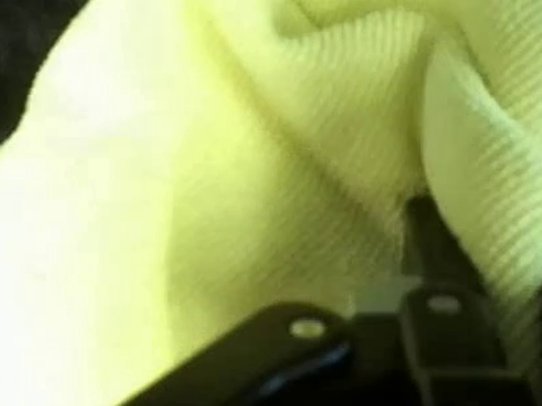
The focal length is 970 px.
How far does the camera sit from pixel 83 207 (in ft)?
0.60

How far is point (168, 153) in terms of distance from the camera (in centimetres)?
18.3

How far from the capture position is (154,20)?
0.18 m

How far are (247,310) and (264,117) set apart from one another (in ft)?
0.12

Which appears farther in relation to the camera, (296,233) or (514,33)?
(296,233)

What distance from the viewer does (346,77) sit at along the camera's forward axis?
168 mm

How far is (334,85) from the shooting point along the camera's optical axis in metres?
0.17

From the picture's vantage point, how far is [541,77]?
14.8cm

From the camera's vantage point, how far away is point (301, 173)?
0.18m

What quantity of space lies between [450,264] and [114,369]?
74 millimetres

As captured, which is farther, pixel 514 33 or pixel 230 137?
pixel 230 137

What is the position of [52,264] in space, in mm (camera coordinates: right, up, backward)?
(-41, -11, -185)

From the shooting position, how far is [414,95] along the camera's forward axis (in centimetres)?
16.5

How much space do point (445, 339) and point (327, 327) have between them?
1.5 centimetres

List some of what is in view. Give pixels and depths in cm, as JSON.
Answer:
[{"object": "yellow cloth", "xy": [206, 179], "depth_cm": 18.2}]

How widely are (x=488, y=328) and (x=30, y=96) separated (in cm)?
10.6

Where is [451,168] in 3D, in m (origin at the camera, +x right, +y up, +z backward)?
(0.028, 0.006, -0.150)

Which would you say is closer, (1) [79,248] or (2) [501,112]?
(2) [501,112]
